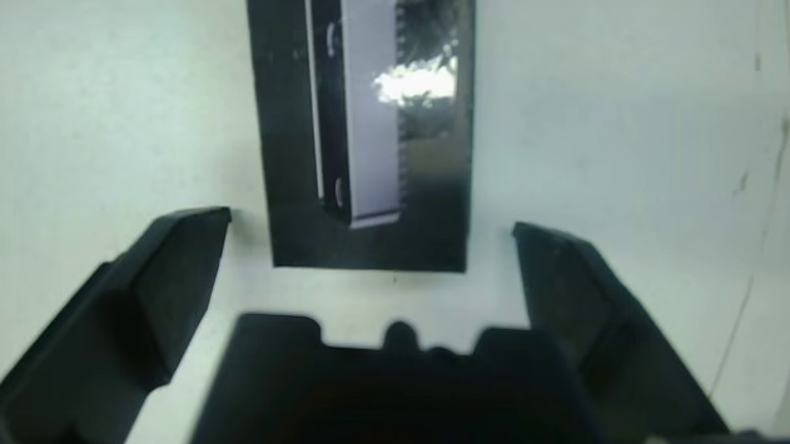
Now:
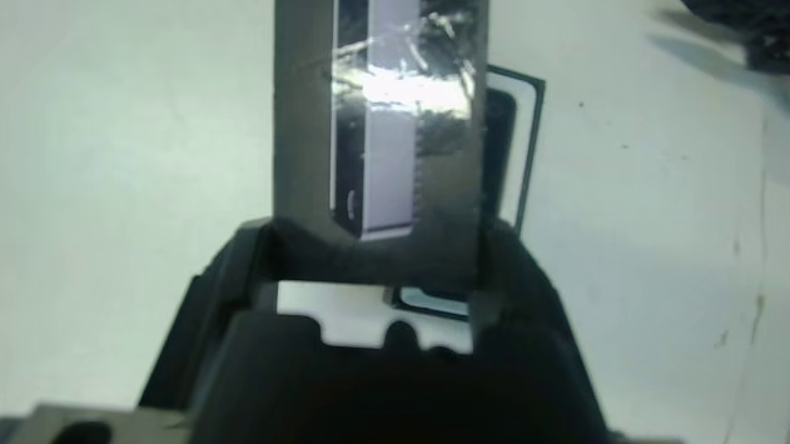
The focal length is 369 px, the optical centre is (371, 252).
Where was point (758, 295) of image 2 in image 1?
[783, 120]
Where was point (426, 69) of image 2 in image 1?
moved
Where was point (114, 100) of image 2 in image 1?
out of view
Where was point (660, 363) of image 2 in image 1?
[669, 227]
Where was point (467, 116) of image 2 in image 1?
moved
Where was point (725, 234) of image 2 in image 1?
[743, 47]
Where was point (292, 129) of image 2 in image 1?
moved
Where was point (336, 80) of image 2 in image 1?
moved
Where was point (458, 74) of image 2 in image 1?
moved
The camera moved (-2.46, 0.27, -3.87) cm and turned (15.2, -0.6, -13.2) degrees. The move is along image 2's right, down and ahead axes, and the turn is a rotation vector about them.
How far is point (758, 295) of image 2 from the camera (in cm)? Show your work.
Match in image 1: (783, 120)
Lens distortion: too large to triangulate
Depth ≈ 19.3 cm
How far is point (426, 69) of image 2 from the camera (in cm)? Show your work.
Match in image 1: it moved, so can't triangulate
Depth ≈ 9.1 cm
